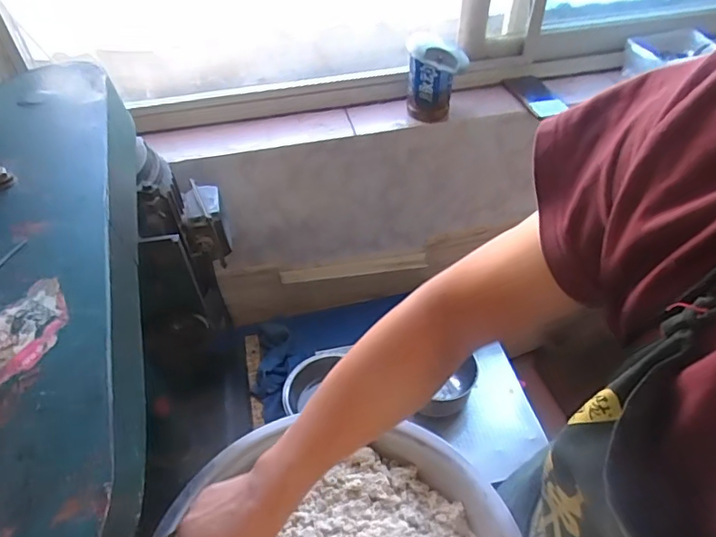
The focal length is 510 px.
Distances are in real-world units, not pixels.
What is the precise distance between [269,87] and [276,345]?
53.5 cm

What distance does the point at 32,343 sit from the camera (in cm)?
40.0

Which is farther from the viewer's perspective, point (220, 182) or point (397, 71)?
point (397, 71)

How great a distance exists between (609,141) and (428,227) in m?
0.796

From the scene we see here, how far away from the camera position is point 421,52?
87.6 cm

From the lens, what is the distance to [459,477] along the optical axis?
659 mm

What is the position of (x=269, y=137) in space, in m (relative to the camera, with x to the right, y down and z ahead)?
(-0.170, -0.253, 0.977)

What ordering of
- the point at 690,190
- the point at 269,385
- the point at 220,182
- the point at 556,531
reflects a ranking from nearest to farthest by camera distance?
the point at 690,190 → the point at 556,531 → the point at 220,182 → the point at 269,385

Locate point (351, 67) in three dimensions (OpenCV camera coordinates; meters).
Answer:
(-0.013, -0.414, 1.044)

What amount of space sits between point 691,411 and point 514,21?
0.950 m

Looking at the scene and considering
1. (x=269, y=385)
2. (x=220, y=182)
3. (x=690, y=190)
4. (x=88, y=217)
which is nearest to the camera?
(x=690, y=190)

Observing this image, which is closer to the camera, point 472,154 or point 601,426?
point 601,426

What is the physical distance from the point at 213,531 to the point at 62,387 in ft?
0.592

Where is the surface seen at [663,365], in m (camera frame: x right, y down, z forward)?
(0.167, 0.053, 0.277)

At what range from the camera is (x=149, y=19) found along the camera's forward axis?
93.5 centimetres

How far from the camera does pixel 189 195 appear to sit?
2.663 ft

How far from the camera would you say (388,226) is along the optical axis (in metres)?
1.101

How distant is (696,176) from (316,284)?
959mm

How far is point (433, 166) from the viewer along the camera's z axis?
3.314 feet

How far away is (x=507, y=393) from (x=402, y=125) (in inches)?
23.24

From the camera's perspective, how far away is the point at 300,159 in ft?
3.151

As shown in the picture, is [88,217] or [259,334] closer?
[88,217]

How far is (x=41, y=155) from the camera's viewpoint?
568 mm
